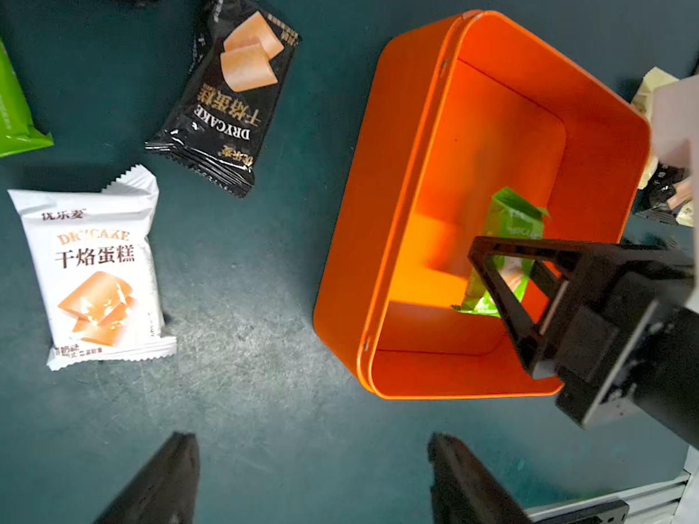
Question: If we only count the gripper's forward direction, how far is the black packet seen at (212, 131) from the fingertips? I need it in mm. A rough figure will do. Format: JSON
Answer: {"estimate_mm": 110}

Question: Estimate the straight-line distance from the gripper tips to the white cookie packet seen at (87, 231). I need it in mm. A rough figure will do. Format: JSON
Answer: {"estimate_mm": 126}

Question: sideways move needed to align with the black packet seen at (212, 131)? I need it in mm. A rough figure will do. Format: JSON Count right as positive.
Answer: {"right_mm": -46}

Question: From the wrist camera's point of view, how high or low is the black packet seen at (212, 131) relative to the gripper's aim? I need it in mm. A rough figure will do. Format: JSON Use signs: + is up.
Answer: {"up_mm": 54}

